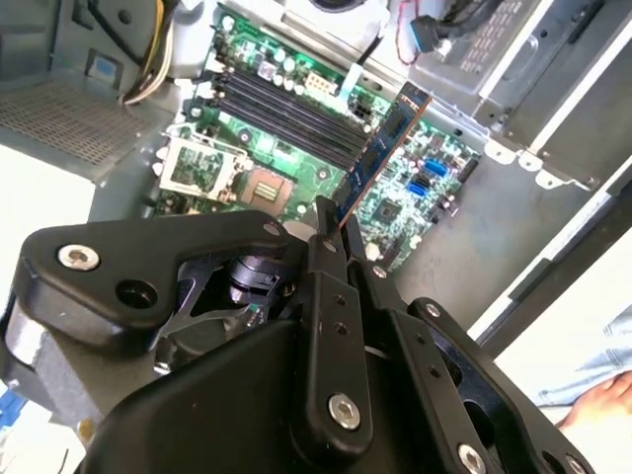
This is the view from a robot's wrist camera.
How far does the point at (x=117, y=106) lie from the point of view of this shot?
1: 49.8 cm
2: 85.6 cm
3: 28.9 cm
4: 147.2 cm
3
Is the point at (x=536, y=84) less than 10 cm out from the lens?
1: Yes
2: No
2
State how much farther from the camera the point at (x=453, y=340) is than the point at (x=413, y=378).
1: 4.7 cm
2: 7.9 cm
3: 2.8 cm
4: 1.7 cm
3
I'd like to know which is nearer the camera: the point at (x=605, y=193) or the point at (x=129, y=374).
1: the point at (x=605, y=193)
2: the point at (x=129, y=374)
2
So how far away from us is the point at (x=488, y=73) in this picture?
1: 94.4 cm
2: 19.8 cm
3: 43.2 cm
2
